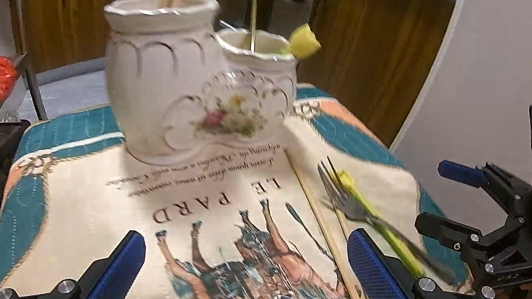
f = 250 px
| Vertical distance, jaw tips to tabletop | 4 cm |
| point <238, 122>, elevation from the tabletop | 4 cm |
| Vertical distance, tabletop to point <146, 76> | 9 cm |
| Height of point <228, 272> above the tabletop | 0 cm |
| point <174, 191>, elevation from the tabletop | 0 cm |
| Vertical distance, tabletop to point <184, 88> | 8 cm |
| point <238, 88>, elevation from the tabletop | 7 cm |
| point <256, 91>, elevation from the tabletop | 7 cm |
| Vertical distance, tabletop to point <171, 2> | 13 cm |
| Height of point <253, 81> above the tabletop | 7 cm |
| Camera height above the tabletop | 16 cm |
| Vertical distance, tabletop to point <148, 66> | 9 cm |
